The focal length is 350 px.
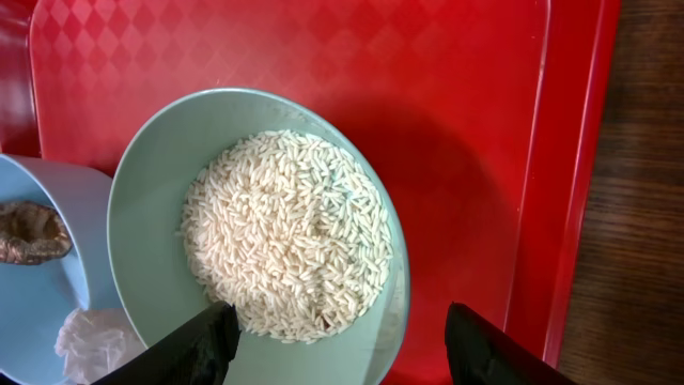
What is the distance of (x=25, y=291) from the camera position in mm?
208

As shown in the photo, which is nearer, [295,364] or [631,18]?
[631,18]

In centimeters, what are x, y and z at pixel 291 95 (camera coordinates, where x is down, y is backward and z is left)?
(-4.2, -15.4, 2.1)

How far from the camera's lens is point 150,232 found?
0.149m

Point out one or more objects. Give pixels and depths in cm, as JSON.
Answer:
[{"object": "rice bowl", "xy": [144, 224], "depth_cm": 14.6}]

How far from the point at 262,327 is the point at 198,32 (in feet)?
0.468

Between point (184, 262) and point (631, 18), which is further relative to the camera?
point (184, 262)

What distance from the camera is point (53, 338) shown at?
7.89 inches

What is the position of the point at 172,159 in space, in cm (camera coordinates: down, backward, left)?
(-1.3, -14.0, 6.7)

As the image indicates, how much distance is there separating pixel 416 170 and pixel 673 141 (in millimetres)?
84

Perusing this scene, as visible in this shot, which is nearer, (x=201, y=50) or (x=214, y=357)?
(x=214, y=357)

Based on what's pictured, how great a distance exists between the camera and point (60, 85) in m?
0.200

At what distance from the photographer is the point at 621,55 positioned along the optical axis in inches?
4.52

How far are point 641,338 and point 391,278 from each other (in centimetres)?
9.2

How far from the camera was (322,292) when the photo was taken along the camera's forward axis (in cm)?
15.3

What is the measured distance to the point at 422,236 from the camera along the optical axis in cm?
14.3

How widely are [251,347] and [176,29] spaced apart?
155 millimetres

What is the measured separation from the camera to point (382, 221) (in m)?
0.140
